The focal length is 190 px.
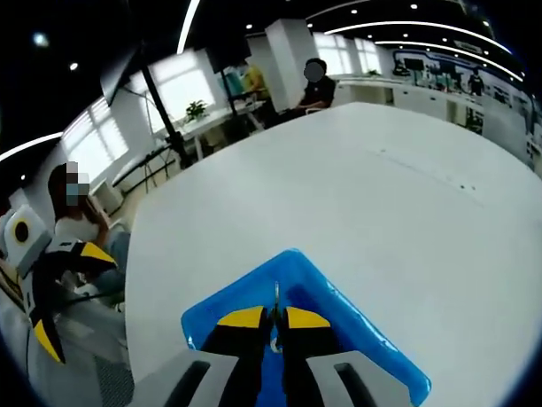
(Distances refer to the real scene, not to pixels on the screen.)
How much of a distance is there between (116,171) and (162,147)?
366.0cm

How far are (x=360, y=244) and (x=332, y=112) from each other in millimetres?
742

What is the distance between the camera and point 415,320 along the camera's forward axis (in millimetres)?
109

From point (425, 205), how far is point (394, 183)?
7.0 centimetres

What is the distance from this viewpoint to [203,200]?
390mm

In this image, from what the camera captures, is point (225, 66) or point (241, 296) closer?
point (241, 296)

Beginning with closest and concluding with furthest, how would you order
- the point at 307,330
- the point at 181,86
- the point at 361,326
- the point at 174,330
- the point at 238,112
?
1. the point at 307,330
2. the point at 361,326
3. the point at 174,330
4. the point at 238,112
5. the point at 181,86

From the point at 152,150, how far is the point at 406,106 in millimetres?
2653

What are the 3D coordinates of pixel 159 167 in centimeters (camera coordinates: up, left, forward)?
(80.7, 235.4, 341.7)

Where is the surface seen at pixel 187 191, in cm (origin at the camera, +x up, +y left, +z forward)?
(3.3, 22.0, 45.7)

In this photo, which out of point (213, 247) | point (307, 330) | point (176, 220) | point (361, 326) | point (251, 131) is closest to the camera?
point (307, 330)

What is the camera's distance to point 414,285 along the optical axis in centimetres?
13.8

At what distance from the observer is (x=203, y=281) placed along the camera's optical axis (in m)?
0.22

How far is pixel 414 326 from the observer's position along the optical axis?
106 millimetres

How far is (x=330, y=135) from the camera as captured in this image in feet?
1.66

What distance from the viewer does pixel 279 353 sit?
125mm

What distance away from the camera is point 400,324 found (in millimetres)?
114

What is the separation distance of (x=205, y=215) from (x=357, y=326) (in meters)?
0.31

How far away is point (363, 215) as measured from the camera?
23.6cm

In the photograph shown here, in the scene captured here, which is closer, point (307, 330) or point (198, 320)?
point (307, 330)

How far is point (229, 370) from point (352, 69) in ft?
19.32

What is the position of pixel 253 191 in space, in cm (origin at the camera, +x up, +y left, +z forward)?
(2.2, 3.3, 35.7)

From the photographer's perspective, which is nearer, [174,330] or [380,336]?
[380,336]
